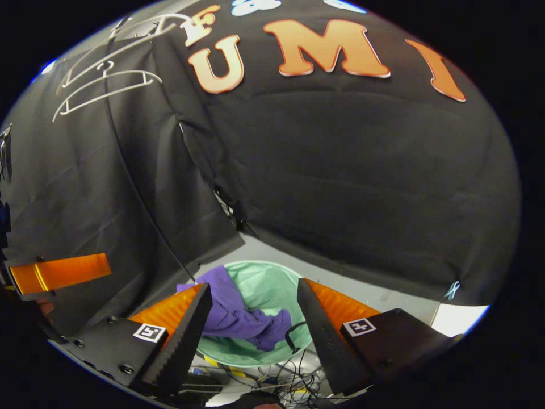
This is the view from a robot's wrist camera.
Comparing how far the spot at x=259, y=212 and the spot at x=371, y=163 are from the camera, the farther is the spot at x=259, y=212.
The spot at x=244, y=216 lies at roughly 115.3 centimeters from the camera.
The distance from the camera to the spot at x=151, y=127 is 77.9 centimeters.
